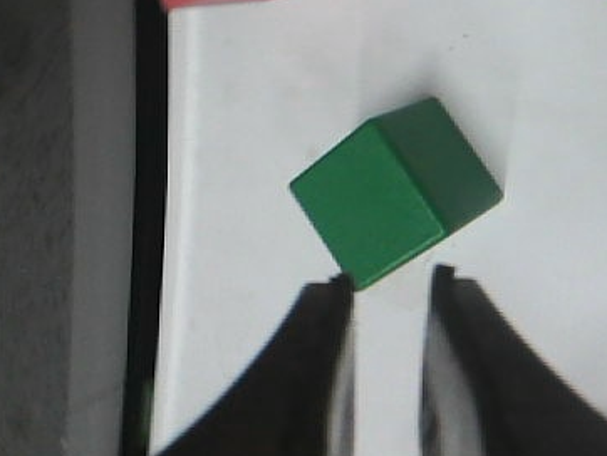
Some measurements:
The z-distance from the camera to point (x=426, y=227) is 10.6 inches.
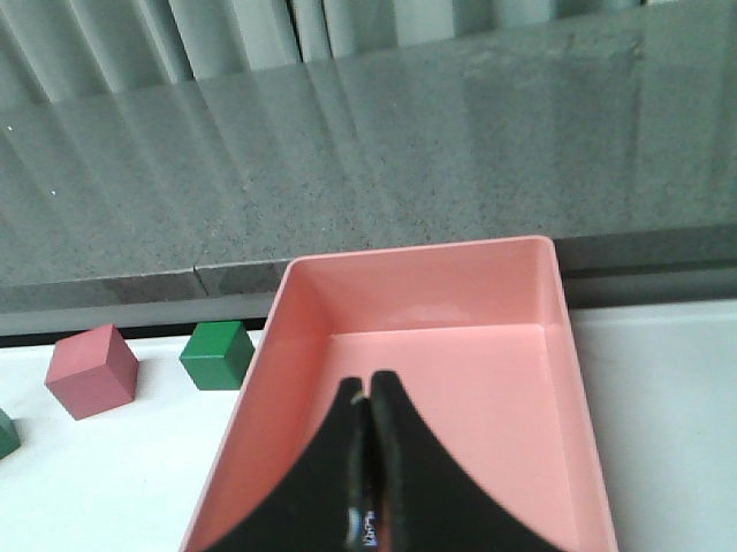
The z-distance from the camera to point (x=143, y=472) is 20.0 inches.
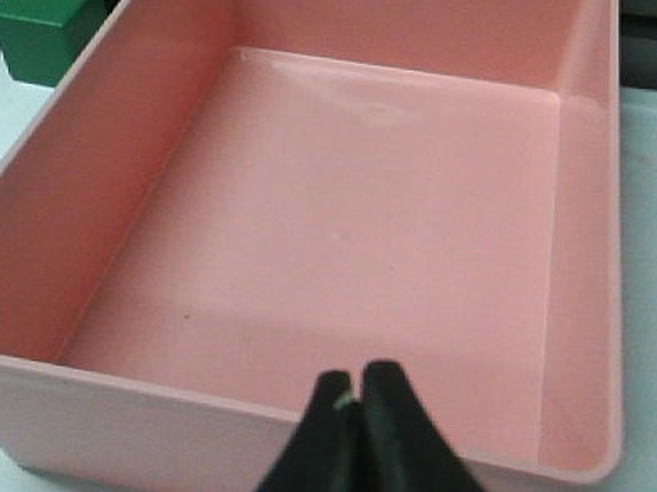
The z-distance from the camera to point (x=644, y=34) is 19.7 inches.
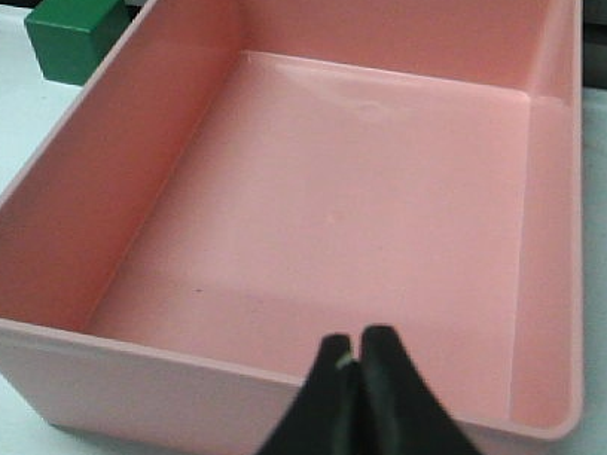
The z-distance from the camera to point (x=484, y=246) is 16.4 inches.
